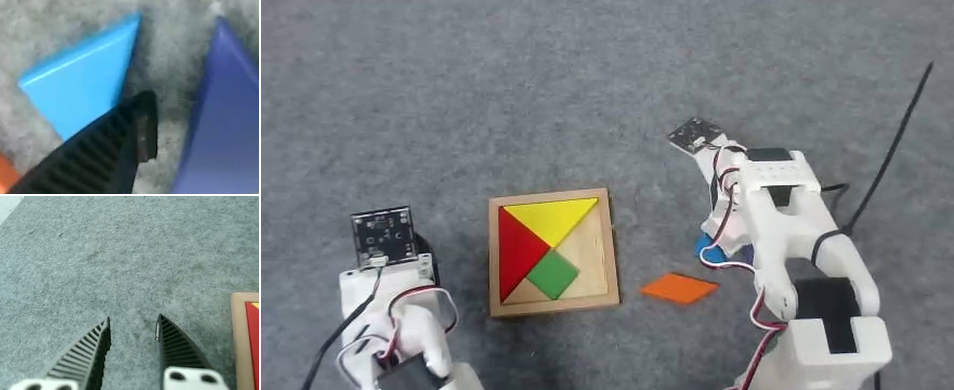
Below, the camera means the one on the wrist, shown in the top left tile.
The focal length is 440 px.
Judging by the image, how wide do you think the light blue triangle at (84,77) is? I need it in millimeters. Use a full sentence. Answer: Width-wise, the light blue triangle at (84,77) comes in at 18 mm.
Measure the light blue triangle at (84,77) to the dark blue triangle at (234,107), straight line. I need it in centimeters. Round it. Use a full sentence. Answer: A straight line from the light blue triangle at (84,77) to the dark blue triangle at (234,107) would be 4 cm long.
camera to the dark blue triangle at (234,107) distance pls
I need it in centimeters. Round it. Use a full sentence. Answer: The dark blue triangle at (234,107) sits 11 cm from the camera.
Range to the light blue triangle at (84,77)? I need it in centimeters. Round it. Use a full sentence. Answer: The range from the camera to the light blue triangle at (84,77) is 10 cm.
